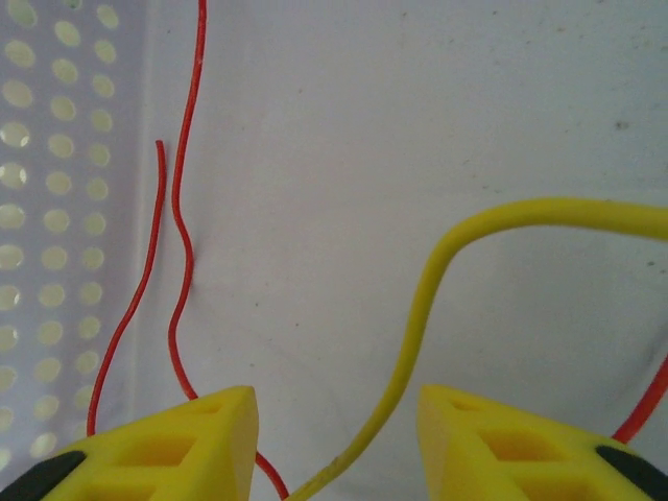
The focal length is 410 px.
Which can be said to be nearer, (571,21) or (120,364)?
(571,21)

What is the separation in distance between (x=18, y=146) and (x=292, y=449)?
144 mm

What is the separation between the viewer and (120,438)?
0.069m

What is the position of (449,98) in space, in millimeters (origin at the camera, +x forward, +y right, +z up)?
(122, 36, 46)

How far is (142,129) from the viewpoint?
7.06 inches

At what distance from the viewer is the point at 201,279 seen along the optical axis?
0.540ft

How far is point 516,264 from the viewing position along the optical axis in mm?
112

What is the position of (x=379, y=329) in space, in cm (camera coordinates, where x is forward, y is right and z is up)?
(13.0, 1.6, -2.4)

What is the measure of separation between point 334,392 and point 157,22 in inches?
6.76

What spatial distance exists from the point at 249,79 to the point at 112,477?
13.9cm

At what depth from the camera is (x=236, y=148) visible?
0.159 meters

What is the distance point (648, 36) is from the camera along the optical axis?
0.328 ft

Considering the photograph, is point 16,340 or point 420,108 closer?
point 420,108

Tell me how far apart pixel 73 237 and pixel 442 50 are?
0.493 feet

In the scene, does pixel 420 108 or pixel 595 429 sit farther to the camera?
pixel 420 108

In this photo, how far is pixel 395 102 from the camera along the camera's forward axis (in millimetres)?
130

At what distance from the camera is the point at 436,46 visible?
0.407 feet
